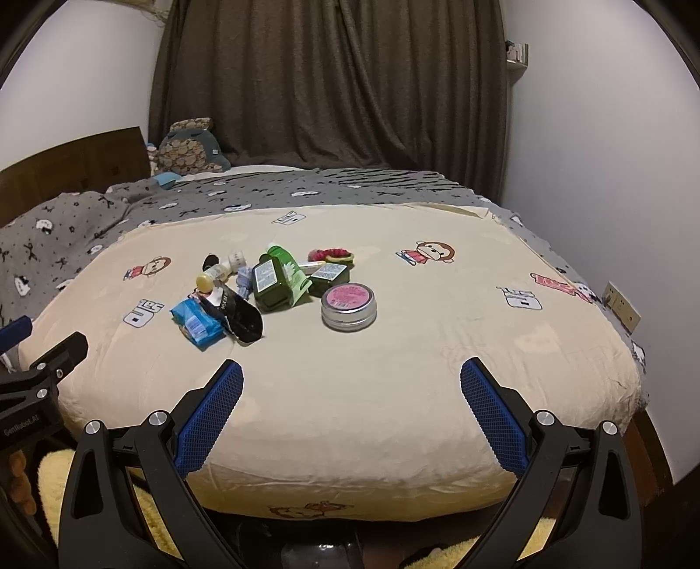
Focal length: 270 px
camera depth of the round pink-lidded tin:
31.7 centimetres
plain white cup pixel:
no plain white cup in view
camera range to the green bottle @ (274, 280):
34.6 centimetres
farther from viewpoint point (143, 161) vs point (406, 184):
point (143, 161)
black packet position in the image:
(241, 315)
